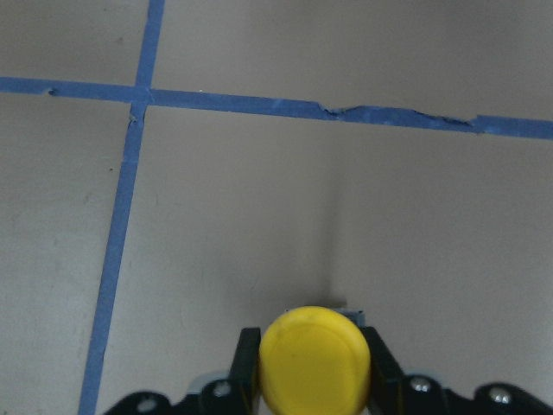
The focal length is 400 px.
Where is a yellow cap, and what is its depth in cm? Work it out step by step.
Position in the image: (314, 352)
Endpoints: (260, 360), (369, 360)
Apparent size = 369 - 260 = 109 px
Real size ≈ 3.5 cm
Depth = focal length * real size / apparent size = 400 * 3.5 / 109 = 12.8 cm
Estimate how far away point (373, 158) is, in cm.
21.4
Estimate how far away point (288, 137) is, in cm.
22.1
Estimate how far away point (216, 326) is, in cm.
21.6
